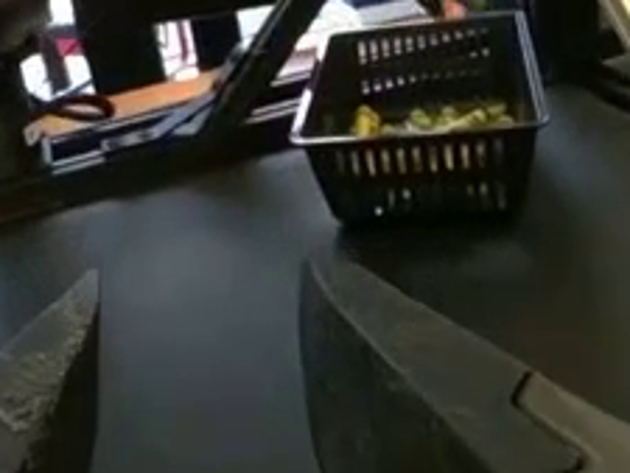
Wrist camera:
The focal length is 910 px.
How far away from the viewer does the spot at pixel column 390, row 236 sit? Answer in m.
Close to 0.457 m.
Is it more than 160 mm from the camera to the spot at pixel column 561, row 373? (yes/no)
Yes
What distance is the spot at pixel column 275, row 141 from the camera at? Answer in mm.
Roughly 560 mm from the viewpoint.
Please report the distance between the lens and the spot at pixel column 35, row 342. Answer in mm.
I'd say 79 mm.
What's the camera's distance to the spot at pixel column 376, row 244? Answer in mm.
450 mm or so.
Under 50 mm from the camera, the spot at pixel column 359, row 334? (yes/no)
No
